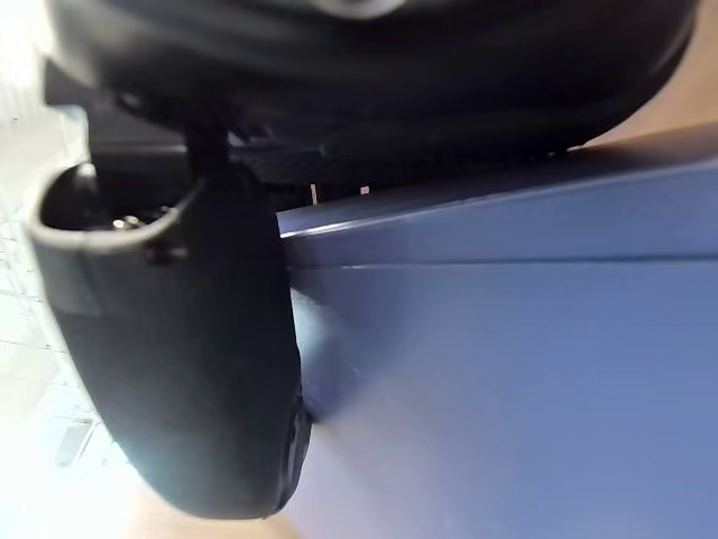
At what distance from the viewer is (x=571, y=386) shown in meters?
0.046

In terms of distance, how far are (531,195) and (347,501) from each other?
0.103 m

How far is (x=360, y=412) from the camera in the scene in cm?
7.7

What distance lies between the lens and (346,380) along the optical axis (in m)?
0.075

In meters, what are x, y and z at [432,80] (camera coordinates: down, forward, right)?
(-0.027, 0.048, 0.009)

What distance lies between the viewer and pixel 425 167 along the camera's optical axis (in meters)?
0.061

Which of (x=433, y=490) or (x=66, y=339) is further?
(x=433, y=490)

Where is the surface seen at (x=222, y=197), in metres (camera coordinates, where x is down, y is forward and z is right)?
(-0.011, 0.051, -0.022)

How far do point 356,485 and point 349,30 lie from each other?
105 millimetres

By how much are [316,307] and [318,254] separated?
0.013m

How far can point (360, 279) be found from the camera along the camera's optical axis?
6.2cm

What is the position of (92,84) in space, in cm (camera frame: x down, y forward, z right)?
(-2.5, 4.4, -3.6)

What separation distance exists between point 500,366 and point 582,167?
29 millimetres

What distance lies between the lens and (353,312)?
0.066 m

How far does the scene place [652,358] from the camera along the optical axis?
39 millimetres

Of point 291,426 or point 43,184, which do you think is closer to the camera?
point 43,184

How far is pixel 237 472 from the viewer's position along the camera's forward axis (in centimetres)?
6.7

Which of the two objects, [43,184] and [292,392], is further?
[292,392]

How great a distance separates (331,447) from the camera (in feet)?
0.317

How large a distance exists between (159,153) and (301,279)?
0.113 feet

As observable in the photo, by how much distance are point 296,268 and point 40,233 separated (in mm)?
39
